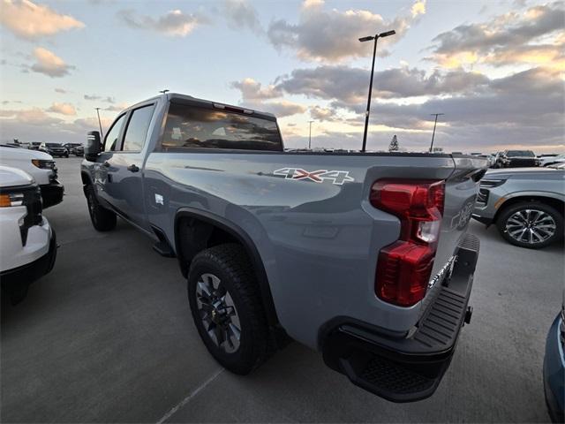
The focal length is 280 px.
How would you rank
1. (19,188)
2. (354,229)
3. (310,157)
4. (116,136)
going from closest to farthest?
(354,229) → (310,157) → (19,188) → (116,136)

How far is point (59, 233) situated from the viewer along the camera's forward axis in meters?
4.84

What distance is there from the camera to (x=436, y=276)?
147cm

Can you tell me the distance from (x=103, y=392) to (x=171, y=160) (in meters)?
1.72

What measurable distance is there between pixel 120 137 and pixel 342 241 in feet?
11.8

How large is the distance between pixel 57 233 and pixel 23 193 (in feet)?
9.98

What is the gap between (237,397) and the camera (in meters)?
1.79

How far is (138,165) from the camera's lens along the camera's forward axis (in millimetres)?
2875

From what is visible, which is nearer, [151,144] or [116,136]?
[151,144]

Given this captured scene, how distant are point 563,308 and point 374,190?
1365mm

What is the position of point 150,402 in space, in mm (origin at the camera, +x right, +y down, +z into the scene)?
(-828, 1194, 1729)

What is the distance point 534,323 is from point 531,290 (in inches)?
32.2

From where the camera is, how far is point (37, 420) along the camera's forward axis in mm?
1603

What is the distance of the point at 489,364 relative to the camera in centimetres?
206

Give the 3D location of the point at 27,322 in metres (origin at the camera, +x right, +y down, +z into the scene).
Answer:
(-2.26, 0.98, 2.45)

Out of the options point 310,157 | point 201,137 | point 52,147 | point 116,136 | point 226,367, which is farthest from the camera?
point 52,147

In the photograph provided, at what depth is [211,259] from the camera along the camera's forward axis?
186 cm

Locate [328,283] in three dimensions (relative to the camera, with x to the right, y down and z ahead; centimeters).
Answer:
(22, 33, 129)

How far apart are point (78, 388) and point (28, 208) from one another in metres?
1.62

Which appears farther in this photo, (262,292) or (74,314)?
(74,314)

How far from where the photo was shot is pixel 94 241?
4516mm

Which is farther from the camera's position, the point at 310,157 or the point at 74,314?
the point at 74,314

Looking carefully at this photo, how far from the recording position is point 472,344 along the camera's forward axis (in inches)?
89.5
